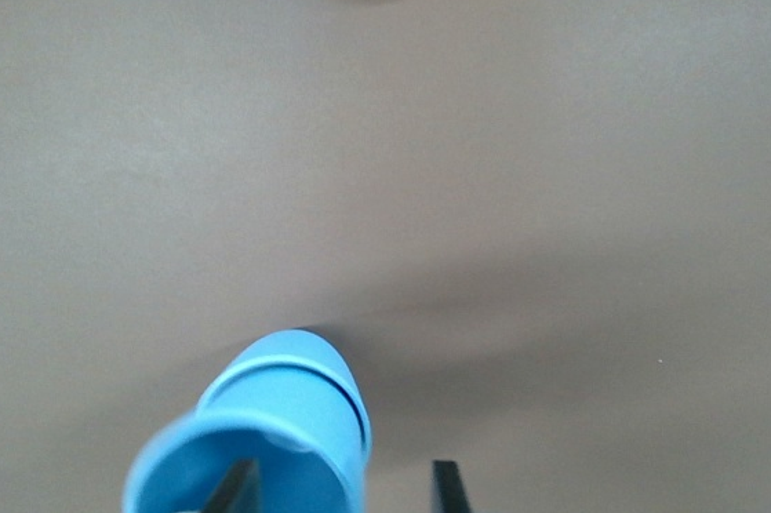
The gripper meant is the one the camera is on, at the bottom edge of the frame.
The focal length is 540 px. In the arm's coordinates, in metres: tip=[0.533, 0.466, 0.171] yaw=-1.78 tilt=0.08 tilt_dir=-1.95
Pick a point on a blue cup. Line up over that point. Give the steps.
Blue cup: pixel (284, 407)
Going straight down, the gripper lands at: (347, 466)
Gap right in the image ≈ -0.021 m
Gap up in the image ≈ 0.018 m
Image right, in the arm's axes = (cos(yaw), sin(yaw)) = (cos(-1.78), sin(-1.78)) = (-0.208, -0.978)
Image up, in the arm's axes = (-sin(yaw), cos(yaw)) = (0.978, -0.208)
Move = gap right · image right + gap up · image up = -0.021 · (-0.208, -0.978) + 0.018 · (0.978, -0.208) = (0.022, 0.017) m
Goal = tip + move = (0.533, 0.466) + (0.022, 0.017) = (0.555, 0.483) m
Length of the move = √(0.022² + 0.017²) = 0.028 m
Lined up to begin with (within 0.02 m)? 0.028 ≥ 0.02, so no
